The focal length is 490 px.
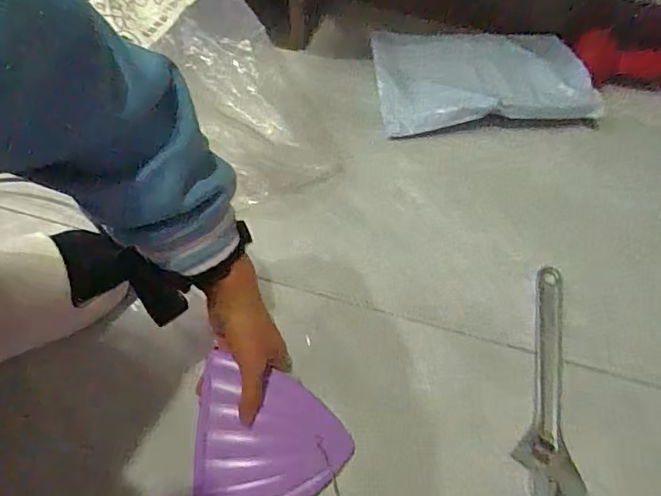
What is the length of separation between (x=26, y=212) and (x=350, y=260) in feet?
1.272

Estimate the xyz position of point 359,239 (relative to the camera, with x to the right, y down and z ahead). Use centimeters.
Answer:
(3.3, -0.9, 57.1)

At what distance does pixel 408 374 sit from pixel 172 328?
0.251 m

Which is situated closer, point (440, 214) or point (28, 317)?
point (28, 317)

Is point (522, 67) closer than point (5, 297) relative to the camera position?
No

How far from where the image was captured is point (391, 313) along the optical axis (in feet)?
1.750

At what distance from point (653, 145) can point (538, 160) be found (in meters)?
0.163

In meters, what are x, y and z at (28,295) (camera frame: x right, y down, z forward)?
(-0.296, 0.046, 0.482)

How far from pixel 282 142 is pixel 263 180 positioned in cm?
5.2

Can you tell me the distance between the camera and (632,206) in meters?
0.598

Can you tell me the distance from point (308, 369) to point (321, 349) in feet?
0.081

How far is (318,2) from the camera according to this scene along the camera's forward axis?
2.312 feet

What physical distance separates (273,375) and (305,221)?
0.627 ft

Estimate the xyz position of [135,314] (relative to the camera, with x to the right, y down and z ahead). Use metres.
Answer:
(-0.203, 0.069, 0.512)

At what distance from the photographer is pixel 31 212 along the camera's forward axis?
585mm

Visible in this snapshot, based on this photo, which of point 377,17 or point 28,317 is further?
point 377,17

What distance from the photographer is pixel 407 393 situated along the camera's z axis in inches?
19.67

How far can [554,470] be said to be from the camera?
452 mm

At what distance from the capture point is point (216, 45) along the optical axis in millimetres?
593

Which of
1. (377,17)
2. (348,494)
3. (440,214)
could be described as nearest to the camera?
(348,494)

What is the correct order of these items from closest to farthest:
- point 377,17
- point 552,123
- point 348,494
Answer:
point 348,494
point 552,123
point 377,17

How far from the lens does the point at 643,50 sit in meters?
0.684

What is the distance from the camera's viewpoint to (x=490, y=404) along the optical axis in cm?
48.2
